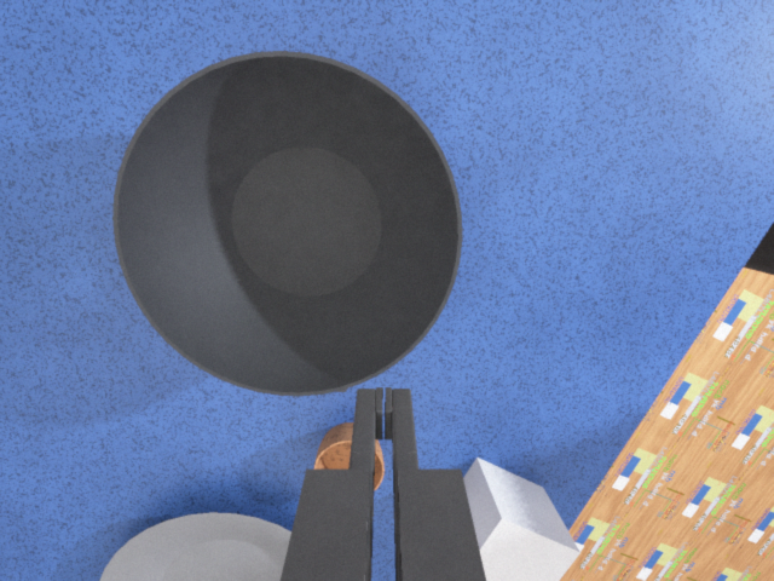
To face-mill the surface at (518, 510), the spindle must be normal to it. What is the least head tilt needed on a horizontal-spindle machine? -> ~0°
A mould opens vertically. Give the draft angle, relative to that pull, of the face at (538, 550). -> ~90°
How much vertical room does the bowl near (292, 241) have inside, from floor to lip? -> ~2.3 inches
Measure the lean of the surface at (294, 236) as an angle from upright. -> ~90°
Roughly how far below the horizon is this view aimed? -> ~74°
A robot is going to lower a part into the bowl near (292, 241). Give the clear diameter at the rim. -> ~5.6 inches
